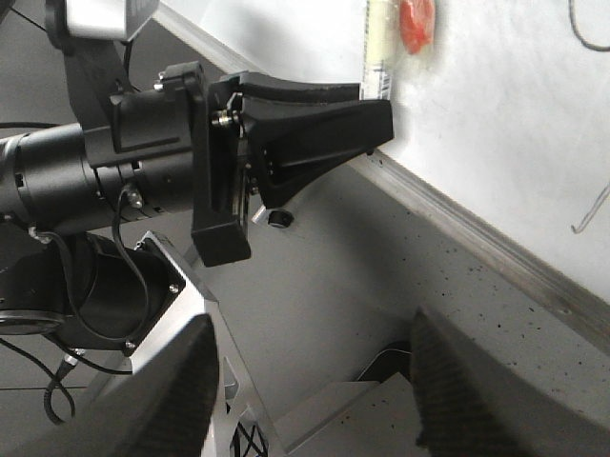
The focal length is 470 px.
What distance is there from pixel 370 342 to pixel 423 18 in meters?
0.97

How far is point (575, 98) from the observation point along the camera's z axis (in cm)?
17.4

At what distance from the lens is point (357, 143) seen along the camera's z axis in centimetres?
22.7

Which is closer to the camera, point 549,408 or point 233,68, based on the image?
point 549,408

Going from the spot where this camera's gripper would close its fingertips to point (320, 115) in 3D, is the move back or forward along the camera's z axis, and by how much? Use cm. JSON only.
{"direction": "forward", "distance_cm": 10.0}

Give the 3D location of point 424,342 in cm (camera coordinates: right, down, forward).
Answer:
(2.5, 2.6, 10.0)

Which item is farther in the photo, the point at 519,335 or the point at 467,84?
the point at 519,335

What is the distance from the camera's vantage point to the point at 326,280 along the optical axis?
1.19 metres

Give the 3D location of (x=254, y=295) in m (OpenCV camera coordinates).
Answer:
(-0.149, 0.213, 1.286)

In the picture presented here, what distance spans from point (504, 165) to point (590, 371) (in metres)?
0.84

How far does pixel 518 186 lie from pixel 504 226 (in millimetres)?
22

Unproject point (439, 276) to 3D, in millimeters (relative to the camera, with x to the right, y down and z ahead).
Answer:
(292, 129, 1043)

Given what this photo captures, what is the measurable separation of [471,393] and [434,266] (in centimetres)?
101.6

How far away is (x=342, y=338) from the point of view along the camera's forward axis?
1.13m

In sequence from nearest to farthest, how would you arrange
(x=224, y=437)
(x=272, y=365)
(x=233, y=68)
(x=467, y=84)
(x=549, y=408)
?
(x=549, y=408) < (x=467, y=84) < (x=224, y=437) < (x=233, y=68) < (x=272, y=365)

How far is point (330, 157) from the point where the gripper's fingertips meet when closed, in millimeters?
126

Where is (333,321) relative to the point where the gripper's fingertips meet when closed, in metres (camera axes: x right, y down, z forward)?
(0.059, 0.223, 1.037)

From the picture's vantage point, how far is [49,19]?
18.7cm

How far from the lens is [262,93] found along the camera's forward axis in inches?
8.88

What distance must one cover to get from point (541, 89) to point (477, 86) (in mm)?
28

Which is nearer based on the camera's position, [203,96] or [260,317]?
[203,96]

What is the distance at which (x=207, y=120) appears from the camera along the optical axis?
20.1 centimetres

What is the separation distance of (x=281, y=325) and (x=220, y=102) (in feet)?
3.43

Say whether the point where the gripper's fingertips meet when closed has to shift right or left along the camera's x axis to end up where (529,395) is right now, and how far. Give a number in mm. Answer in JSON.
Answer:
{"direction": "right", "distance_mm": 34}

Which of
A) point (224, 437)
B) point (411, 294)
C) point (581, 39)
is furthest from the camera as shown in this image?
point (411, 294)

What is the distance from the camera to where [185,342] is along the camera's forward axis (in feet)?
0.31

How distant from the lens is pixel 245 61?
1.124 ft
